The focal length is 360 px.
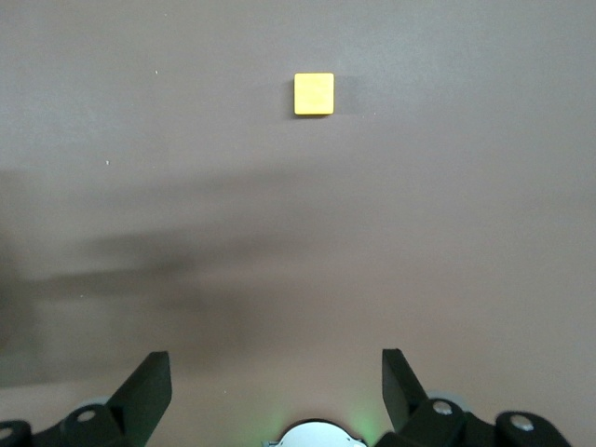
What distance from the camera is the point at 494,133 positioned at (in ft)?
1.673

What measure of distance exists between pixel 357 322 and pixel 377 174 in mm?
251

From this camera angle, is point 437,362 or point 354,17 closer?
point 354,17

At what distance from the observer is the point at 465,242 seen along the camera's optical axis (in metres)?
0.559

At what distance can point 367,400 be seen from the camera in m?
0.652

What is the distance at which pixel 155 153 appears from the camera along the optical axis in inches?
21.09

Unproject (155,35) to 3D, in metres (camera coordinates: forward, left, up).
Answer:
(0.489, 0.198, 0.259)

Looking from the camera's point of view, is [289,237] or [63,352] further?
[63,352]

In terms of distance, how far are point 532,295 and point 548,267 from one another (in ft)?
0.171

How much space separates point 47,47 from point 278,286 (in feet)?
1.578

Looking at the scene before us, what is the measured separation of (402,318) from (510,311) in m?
0.177

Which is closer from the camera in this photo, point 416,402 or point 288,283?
point 416,402

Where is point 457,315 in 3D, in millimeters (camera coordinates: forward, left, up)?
(595, -261, -150)

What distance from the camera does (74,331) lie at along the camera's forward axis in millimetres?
632

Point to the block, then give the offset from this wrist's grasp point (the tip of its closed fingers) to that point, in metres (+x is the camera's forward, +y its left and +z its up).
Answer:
(315, 92), offset (0.297, -0.030, 0.229)

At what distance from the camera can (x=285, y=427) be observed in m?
0.677

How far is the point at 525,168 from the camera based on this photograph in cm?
52.2

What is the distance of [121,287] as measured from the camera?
23.72 inches
